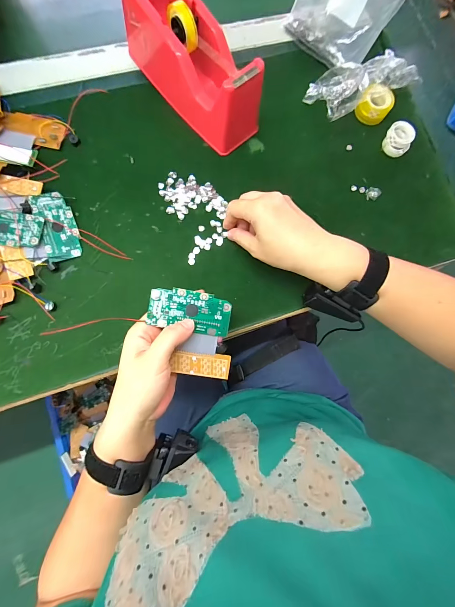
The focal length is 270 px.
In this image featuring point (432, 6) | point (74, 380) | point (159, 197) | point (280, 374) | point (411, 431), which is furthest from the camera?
point (432, 6)

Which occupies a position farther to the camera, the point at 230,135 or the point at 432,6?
the point at 432,6

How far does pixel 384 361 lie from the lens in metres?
0.99

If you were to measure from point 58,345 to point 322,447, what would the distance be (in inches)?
12.17

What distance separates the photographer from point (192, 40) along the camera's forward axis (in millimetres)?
322

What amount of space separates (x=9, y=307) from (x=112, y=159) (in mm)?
232

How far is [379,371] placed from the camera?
1019 millimetres

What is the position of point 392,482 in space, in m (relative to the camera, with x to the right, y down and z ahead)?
(0.117, 0.127, 0.195)

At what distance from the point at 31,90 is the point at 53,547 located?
542 millimetres

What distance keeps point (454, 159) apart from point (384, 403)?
3.718ft

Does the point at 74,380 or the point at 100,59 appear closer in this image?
the point at 74,380

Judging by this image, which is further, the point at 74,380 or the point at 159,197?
the point at 159,197

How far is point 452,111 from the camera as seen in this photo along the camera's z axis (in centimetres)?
124.9

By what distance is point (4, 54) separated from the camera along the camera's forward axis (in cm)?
41.8

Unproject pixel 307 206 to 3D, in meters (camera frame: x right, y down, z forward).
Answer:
(0.111, -0.135, 0.381)

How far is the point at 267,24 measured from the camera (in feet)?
1.36

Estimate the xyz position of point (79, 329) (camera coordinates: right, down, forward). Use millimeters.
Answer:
(-180, 32, 334)

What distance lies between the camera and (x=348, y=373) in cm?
112.9

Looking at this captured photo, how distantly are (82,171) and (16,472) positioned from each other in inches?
52.53

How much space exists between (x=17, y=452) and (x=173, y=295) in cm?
133.2

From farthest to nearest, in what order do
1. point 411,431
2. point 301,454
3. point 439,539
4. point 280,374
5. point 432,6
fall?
point 432,6
point 411,431
point 280,374
point 301,454
point 439,539

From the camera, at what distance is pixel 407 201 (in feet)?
1.28

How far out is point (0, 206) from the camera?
0.33 metres
